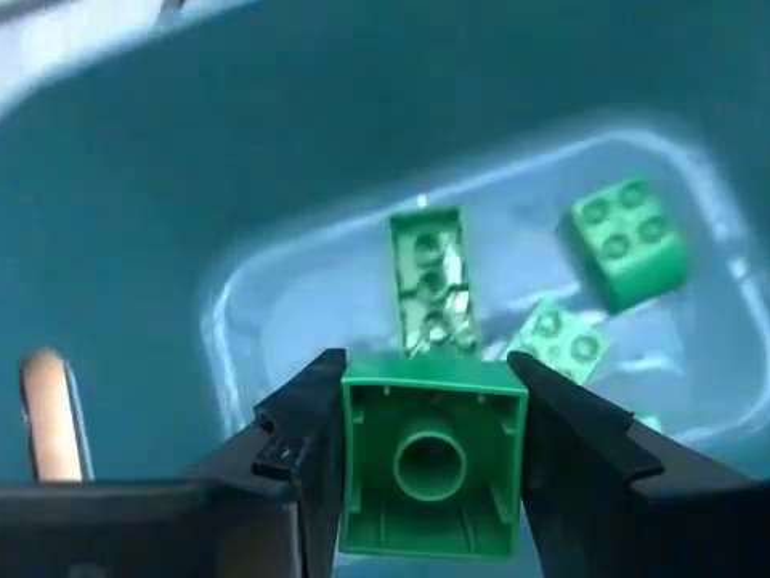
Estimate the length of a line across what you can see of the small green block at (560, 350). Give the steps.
Actual size: about 3.1 cm
Opposite edges: (523, 326), (591, 371)
Size in the image = sqrt((591 - 523)^2 + (371 - 326)^2) = 82 px
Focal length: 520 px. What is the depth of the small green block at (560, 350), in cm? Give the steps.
Depth = focal length * actual size / size in the image = 520 * 3.1 / 82 = 19.7 cm
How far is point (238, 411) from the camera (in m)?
0.229
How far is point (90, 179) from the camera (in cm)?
16.5
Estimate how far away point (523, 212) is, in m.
0.233
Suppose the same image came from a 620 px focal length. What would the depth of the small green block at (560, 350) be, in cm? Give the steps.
Depth = focal length * actual size / size in the image = 620 * 3.1 / 82 = 23.4 cm
